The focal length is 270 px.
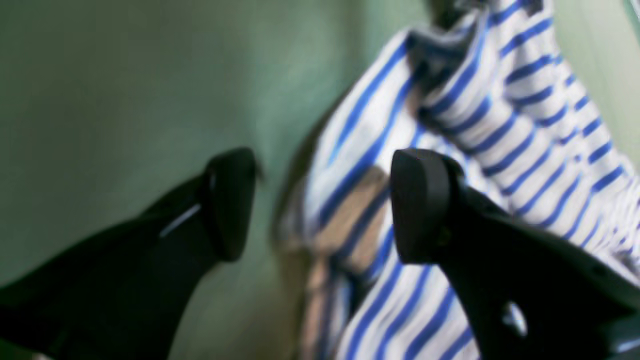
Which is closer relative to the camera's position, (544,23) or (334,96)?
(334,96)

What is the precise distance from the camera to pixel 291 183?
0.121m

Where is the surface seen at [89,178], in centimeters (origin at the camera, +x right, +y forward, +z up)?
(-8.2, 9.3, 0.2)

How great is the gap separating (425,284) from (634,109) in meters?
0.294

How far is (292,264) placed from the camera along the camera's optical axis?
4.74 inches

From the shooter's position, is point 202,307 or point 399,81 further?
point 399,81

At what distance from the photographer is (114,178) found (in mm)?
96

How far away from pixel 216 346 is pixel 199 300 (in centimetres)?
2.1

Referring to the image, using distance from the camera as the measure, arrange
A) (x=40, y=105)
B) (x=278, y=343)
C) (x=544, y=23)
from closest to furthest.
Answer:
(x=40, y=105)
(x=278, y=343)
(x=544, y=23)

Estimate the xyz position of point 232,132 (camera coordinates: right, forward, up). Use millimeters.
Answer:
(-38, 112, 21)

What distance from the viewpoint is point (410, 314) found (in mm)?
136

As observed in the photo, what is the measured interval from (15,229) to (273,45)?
11.3 cm

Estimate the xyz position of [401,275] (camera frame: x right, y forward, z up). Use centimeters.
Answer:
(3.7, 13.3, -4.5)

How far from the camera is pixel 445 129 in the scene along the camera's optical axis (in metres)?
0.156

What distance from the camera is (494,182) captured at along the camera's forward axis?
160mm

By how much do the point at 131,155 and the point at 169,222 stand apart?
48 millimetres

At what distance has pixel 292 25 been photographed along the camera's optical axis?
122 mm

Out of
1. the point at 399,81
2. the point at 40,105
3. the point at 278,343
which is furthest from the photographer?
the point at 399,81

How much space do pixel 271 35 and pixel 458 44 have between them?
10.1cm

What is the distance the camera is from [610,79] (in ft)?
0.770

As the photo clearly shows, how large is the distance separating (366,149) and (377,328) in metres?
0.085

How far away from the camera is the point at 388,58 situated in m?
0.140

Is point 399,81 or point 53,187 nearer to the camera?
point 53,187
